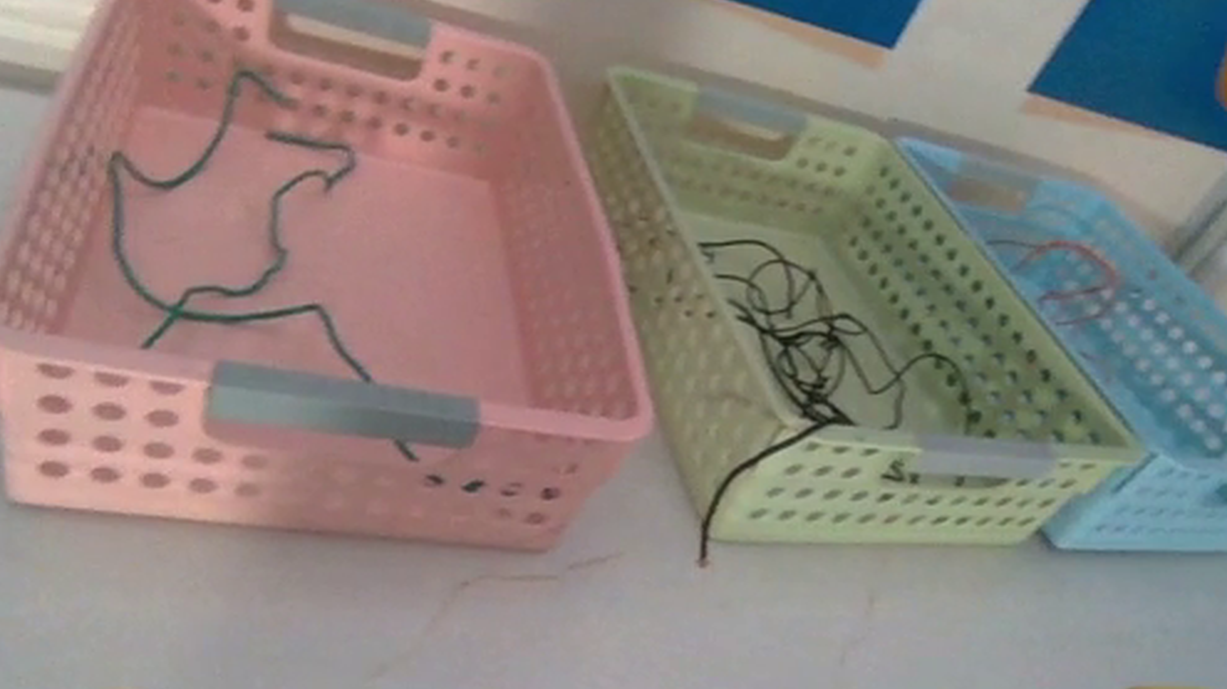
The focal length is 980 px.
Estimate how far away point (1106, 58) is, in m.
0.697
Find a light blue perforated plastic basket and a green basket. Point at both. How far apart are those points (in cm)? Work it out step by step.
Light blue perforated plastic basket: pixel (1200, 415), depth ≈ 63.8 cm
Green basket: pixel (695, 162), depth ≈ 60.8 cm
Offset across the image ≈ 37.2 cm
Depth offset = 63.8 - 60.8 = 3.0 cm
Straight-line distance = sqrt(offset across the image^2 + depth offset^2) = sqrt(37.2^2 + 3.0^2) = 37.3 cm
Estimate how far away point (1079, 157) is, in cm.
76.0
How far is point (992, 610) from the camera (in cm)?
46.1
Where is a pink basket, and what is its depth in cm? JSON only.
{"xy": [462, 268], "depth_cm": 49.7}
